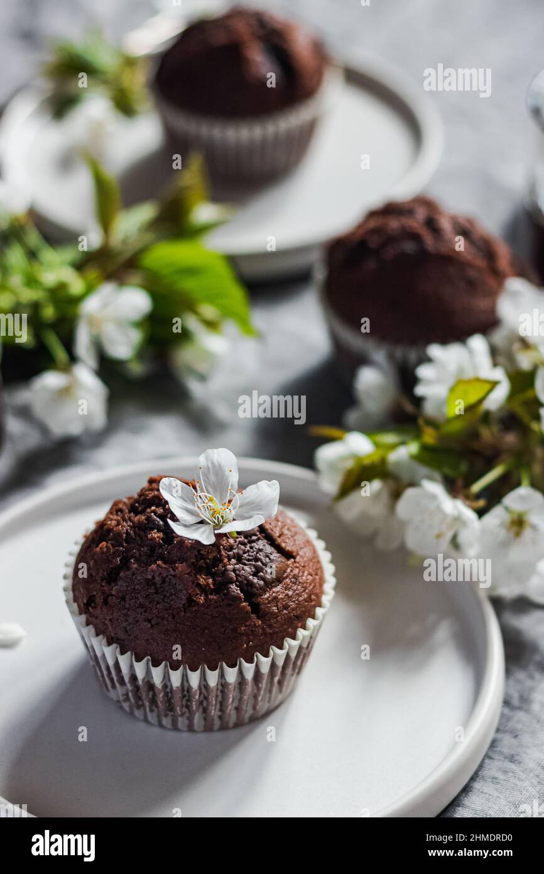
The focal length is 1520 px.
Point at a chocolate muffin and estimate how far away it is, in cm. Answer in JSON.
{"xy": [198, 610], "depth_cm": 39.6}
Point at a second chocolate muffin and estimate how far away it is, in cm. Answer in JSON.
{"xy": [412, 280], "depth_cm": 51.3}
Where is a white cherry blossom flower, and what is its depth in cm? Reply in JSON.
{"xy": [217, 499], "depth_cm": 39.9}
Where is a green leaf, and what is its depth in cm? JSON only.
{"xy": [196, 280], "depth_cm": 53.7}
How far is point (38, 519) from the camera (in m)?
0.472
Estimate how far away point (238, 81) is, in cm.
60.3
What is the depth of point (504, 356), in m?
0.481
